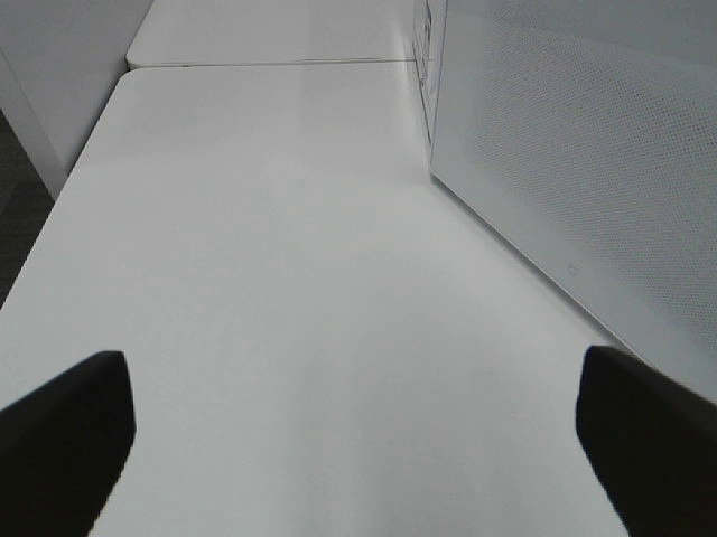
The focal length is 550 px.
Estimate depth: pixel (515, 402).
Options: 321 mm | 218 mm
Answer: 321 mm
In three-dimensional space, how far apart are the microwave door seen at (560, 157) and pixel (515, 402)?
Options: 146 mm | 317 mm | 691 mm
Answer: 146 mm
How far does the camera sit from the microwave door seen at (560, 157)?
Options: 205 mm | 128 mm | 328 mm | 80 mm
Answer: 328 mm
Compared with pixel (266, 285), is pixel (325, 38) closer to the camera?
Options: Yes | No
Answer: No
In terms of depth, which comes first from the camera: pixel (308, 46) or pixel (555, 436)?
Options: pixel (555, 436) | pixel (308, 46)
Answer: pixel (555, 436)
